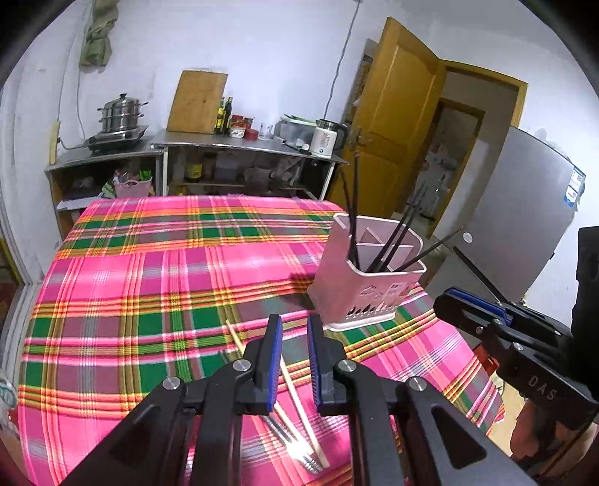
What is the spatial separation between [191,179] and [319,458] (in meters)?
1.582

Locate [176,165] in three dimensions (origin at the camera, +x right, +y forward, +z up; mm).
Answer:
(-766, 1231, 611)

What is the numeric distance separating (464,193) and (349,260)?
3020mm

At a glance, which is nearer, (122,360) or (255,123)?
(122,360)

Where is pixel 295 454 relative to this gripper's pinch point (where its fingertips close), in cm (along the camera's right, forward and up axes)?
(-0.2, 4.7, -16.6)

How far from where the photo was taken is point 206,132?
1.244 metres

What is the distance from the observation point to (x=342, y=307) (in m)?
0.308

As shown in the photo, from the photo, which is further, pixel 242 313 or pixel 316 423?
pixel 242 313

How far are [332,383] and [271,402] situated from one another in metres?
0.022

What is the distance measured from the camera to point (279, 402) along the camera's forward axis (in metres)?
0.224

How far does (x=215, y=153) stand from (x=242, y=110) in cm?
37.2

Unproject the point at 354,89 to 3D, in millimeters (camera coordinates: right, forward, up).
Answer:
(476, 1465, 1429)

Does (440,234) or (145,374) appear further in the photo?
(440,234)

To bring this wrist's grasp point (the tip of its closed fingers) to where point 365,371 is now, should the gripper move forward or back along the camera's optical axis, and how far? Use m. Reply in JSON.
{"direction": "back", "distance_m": 0.056}

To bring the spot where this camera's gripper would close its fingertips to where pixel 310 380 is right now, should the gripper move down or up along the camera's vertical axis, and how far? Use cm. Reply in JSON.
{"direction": "down", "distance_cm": 11.1}

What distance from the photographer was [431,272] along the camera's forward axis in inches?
80.75

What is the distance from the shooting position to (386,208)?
6.667ft

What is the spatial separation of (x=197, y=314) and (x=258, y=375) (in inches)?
9.66

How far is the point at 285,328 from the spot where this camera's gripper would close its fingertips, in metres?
0.190

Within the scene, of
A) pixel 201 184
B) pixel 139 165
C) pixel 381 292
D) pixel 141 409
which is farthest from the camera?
pixel 201 184

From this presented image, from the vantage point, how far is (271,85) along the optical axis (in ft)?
4.140

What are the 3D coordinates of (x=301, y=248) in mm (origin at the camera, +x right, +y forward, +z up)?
(8, 476, 27)

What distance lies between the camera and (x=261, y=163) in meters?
1.531

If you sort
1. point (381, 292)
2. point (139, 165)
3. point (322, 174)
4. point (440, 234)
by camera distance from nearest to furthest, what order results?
point (381, 292) < point (139, 165) < point (322, 174) < point (440, 234)

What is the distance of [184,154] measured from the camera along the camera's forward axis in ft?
4.007

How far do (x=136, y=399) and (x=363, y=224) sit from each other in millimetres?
388

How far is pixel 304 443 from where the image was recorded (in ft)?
0.622
